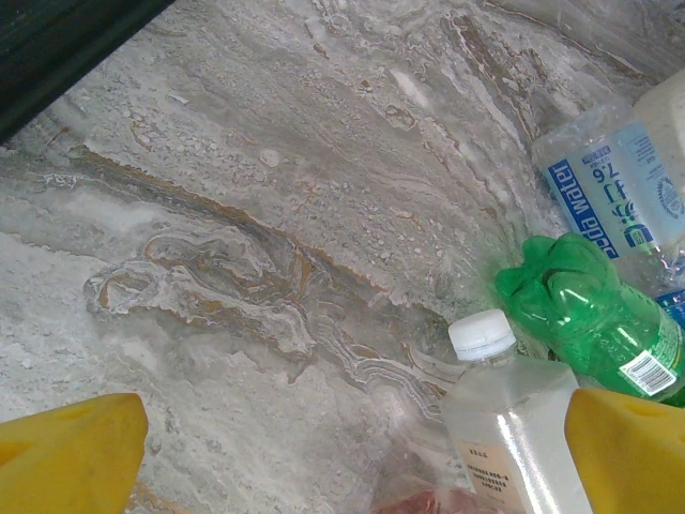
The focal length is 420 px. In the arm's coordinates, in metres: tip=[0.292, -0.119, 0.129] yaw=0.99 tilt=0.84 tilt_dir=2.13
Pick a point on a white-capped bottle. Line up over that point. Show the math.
White-capped bottle: at (505, 407)
Spot straight below the gripper: (247, 400)
Error right in the image ≈ 0.103 m
Error up in the image ≈ -0.003 m
Image right, in the arm's axes = (cos(yaw), sin(yaw)) = (cos(0.99), sin(0.99)) = (0.549, 0.836)
Image up, in the arm's axes = (-sin(yaw), cos(yaw)) = (-0.836, 0.549)
Move = error right · image right + error up · image up = 0.103 · (0.549, 0.836) + (-0.003) · (-0.836, 0.549) = (0.059, 0.084) m
Target = tip + move = (0.292, -0.119) + (0.059, 0.084) = (0.351, -0.035) m
Distance to move = √(0.059² + 0.084²) = 0.103 m
Lined up before moving (within 0.02 m)? 0.103 ≥ 0.02, so no
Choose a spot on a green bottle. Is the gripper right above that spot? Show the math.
Green bottle: at (567, 297)
Spot straight below the gripper: (247, 400)
Error right in the image ≈ 0.151 m
Error up in the image ≈ 0.051 m
Image right, in the arm's axes = (cos(yaw), sin(yaw)) = (cos(0.99), sin(0.99)) = (0.549, 0.836)
Image up, in the arm's axes = (-sin(yaw), cos(yaw)) = (-0.836, 0.549)
Move = error right · image right + error up · image up = 0.151 · (0.549, 0.836) + 0.051 · (-0.836, 0.549) = (0.040, 0.154) m
Target = tip + move = (0.292, -0.119) + (0.040, 0.154) = (0.332, 0.035) m
Distance to move = √(0.040² + 0.154²) = 0.159 m
Lined up (within 0.02 m)? 0.159 ≥ 0.02, so no
